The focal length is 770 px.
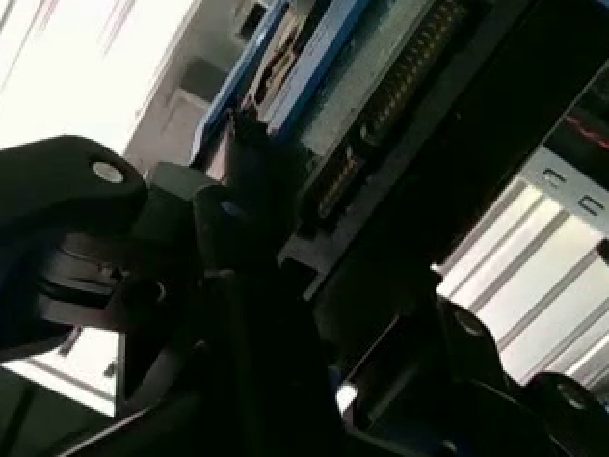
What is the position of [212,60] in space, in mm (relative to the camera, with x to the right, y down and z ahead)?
(-57, -103, 471)

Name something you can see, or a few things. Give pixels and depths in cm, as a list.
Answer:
- disk (421,74): 11.9 cm

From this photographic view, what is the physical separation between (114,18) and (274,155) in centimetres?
34.9

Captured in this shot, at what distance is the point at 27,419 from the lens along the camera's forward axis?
5.418ft

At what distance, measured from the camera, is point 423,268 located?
0.426 ft

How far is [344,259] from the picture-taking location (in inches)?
5.11

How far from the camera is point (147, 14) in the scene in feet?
1.518

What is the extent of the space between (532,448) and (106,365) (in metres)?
0.548

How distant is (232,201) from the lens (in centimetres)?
12.2

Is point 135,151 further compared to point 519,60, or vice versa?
point 135,151

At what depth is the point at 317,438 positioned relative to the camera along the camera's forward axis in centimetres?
7.8

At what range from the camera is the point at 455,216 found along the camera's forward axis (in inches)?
4.94

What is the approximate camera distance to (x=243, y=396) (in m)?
0.078

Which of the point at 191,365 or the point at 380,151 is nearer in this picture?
the point at 191,365

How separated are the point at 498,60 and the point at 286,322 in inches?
2.03

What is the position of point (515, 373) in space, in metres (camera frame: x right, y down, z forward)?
(0.165, 0.114, 0.606)

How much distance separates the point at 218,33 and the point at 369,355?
14.33 inches

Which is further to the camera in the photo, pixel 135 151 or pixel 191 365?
pixel 135 151
